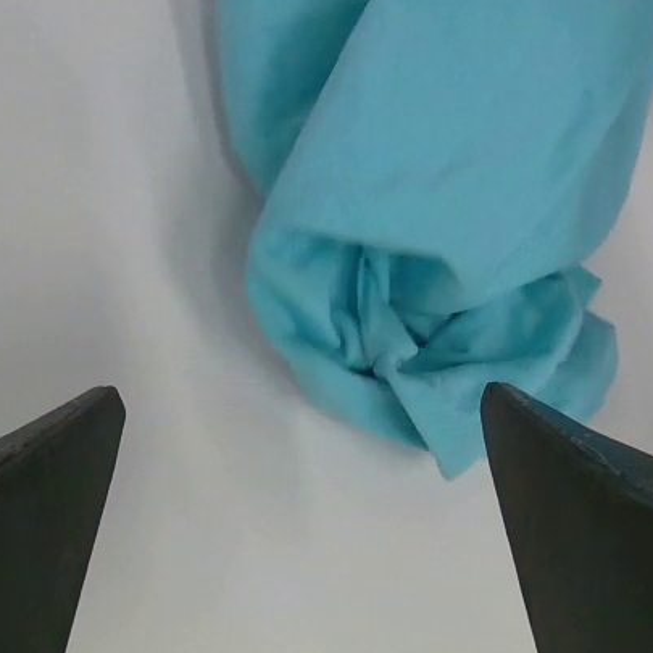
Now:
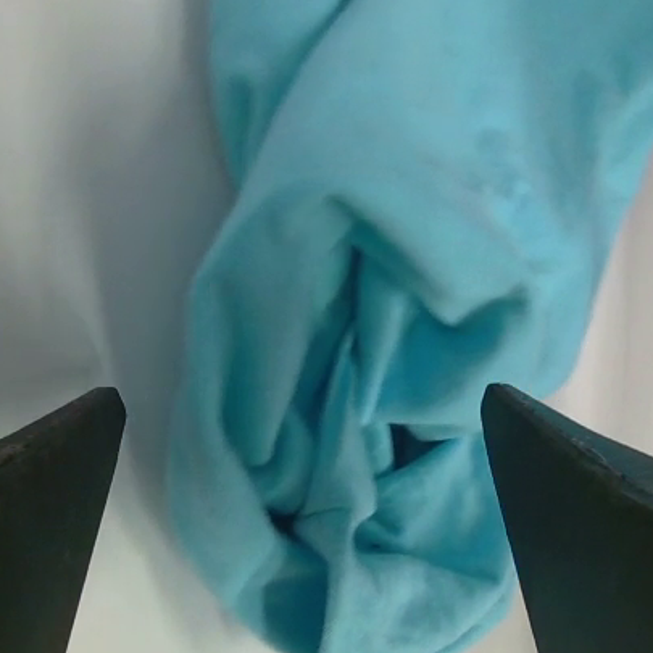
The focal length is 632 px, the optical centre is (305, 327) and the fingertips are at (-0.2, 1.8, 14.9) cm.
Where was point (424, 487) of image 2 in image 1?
[478, 319]
